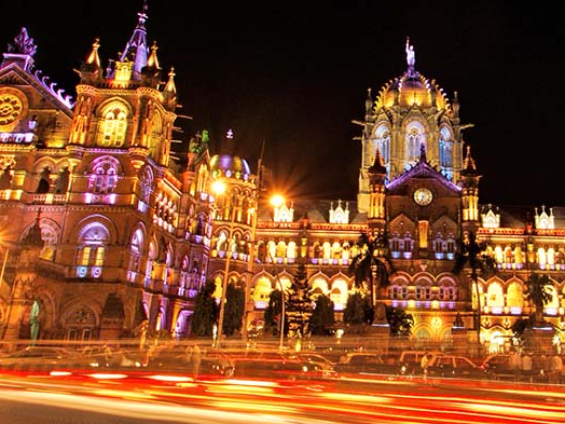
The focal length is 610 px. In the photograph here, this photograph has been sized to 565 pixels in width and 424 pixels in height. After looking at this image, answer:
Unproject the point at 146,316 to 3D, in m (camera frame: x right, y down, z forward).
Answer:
(-10.90, 8.67, 54.82)

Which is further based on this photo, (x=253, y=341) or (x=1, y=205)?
(x=1, y=205)

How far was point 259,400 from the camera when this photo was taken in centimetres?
1824

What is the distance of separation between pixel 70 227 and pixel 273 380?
3304cm

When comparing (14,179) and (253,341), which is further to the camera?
(14,179)

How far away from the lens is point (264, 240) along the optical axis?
7282cm

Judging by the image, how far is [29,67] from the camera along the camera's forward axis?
6058 centimetres

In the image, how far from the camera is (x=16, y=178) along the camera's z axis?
56.5 m

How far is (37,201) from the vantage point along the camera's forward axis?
54709 mm

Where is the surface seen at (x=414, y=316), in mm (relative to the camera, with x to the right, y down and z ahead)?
(14320, 11201, 64090)

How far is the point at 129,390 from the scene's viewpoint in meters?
21.0

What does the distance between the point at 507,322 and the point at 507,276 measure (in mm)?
5561

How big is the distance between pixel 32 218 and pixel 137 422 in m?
42.7

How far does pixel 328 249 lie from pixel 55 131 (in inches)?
1220

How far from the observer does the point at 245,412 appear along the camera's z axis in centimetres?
1635

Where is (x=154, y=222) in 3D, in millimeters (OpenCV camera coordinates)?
(-10732, 827, 56829)

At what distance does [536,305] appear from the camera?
6174 cm

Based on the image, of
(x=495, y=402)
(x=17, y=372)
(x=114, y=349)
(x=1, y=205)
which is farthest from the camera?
(x=1, y=205)

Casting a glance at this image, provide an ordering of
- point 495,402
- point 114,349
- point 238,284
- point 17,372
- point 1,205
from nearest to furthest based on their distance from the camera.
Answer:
1. point 495,402
2. point 17,372
3. point 114,349
4. point 1,205
5. point 238,284

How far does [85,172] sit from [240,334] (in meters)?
19.3

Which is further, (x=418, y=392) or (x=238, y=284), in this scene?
(x=238, y=284)

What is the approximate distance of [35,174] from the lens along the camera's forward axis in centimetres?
5605

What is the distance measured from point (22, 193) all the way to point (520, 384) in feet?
149
